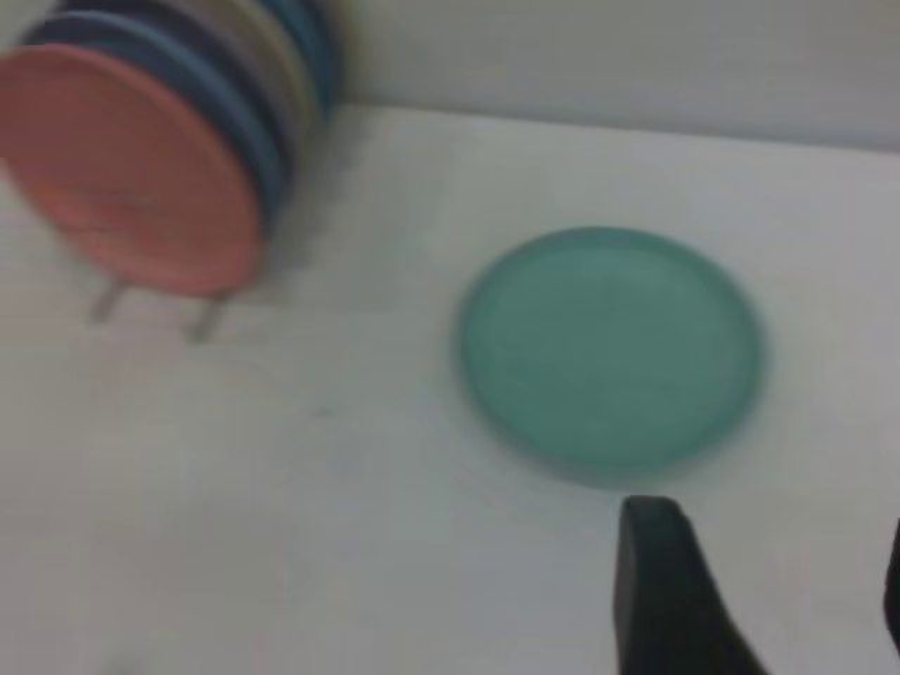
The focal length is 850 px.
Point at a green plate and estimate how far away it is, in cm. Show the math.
Position in the image: (611, 348)
Opposite edges: (460, 350), (762, 350)
Apparent span = 762 − 460 = 302 px
True span ≈ 19.8 cm
Distance = focal length × true span / apparent span = 850 × 19.8 / 302 = 55.7 cm
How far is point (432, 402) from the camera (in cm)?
57.3
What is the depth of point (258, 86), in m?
0.55
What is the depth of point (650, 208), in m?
0.67
